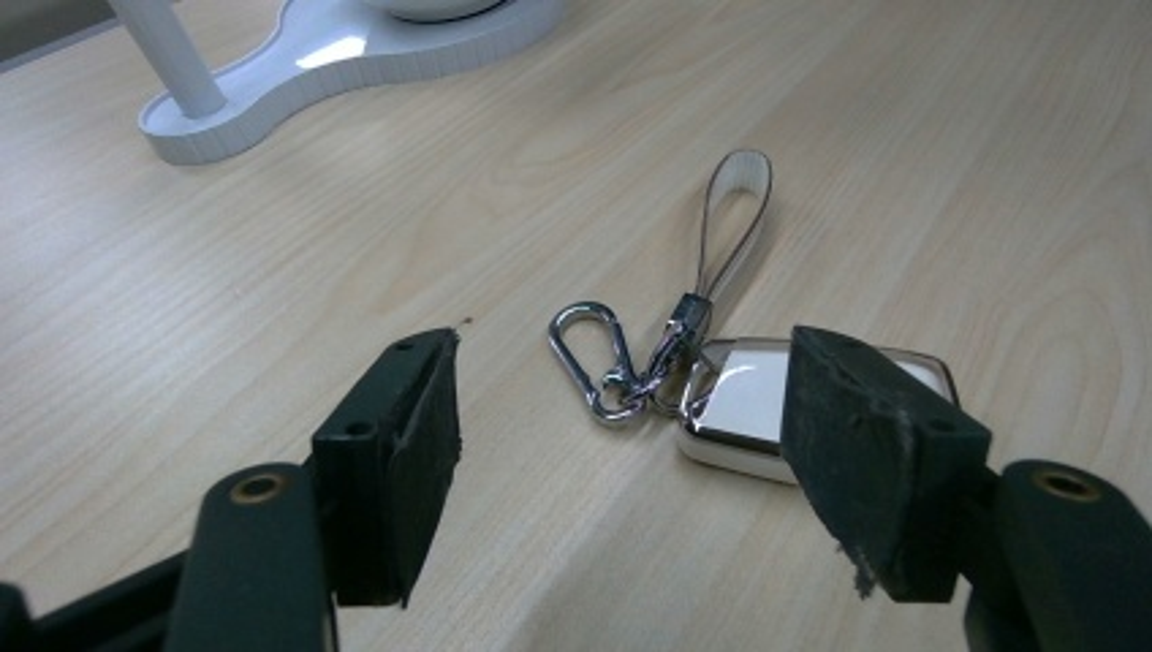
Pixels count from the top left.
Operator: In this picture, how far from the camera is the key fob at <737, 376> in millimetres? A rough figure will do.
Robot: 158 millimeters.
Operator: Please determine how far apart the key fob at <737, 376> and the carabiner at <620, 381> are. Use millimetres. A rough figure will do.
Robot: 32 millimeters.
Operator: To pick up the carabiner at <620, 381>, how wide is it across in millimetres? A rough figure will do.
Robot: 18 millimeters.
